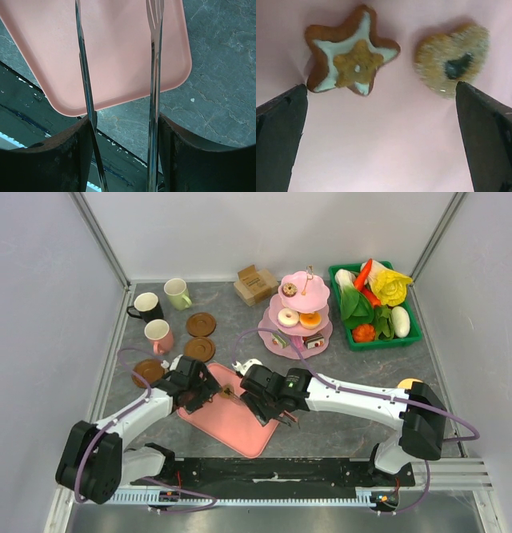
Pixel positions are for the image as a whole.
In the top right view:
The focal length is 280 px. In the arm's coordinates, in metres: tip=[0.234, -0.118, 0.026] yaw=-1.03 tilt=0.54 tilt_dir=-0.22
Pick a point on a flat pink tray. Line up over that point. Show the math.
Flat pink tray: at (386, 169)
Where the gripper would land: (376, 87)
Error right in the picture ≈ 0.012 m
Error up in the picture ≈ -0.084 m
Picture right, in the arm's axes = (cos(yaw), sin(yaw)) = (cos(-1.03), sin(-1.03)) = (0.515, -0.857)
Picture up, in the arm's axes = (-sin(yaw), cos(yaw)) = (0.857, 0.515)
Move = error right * picture right + error up * picture up = 0.012 * (0.515, -0.857) + (-0.084) * (0.857, 0.515) = (-0.066, -0.054) m
Target = tip + move = (0.234, -0.118) + (-0.066, -0.054) = (0.168, -0.172) m
Distance to move = sqrt((-0.066)^2 + (-0.054)^2) = 0.085 m
Lined up before moving (within 0.02 m)? 0.085 >= 0.02, so no
